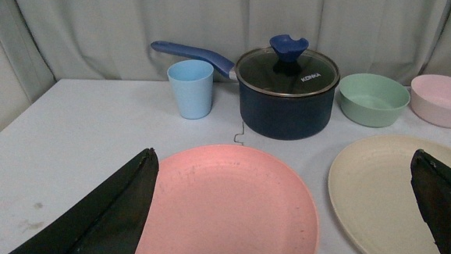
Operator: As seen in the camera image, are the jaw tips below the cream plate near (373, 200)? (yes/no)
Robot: No.
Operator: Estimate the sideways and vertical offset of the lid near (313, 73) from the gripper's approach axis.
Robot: Right 9.2 cm; down 16.0 cm.
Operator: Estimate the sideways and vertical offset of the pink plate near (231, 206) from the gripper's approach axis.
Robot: Left 3.1 cm; down 25.2 cm.
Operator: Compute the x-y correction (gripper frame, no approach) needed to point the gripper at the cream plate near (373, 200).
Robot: Right 14.9 cm; down 25.2 cm.
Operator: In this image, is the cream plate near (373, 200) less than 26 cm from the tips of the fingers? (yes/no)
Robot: No.
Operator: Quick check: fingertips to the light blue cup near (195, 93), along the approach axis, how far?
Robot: About 35.9 cm.
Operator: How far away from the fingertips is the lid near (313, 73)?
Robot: About 40.3 cm.
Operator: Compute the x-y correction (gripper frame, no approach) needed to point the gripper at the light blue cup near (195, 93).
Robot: Left 9.7 cm; down 19.7 cm.
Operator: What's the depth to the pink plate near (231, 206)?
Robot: About 38.4 cm.
